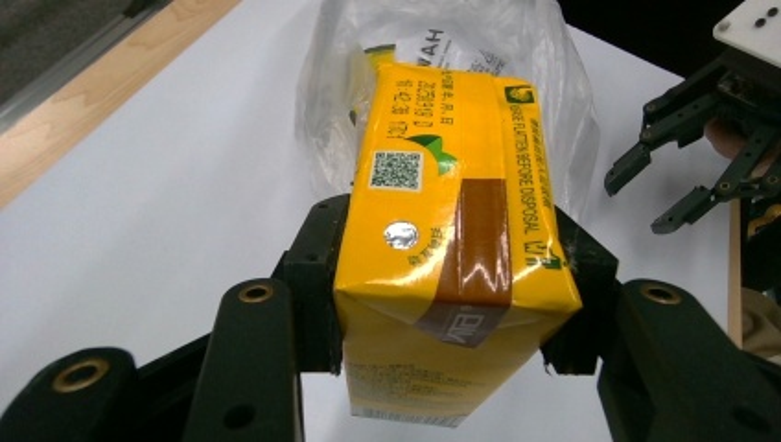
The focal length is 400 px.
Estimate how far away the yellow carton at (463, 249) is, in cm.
7.4
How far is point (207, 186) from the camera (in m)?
0.285
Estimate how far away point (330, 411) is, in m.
0.240
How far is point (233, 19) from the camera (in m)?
0.359
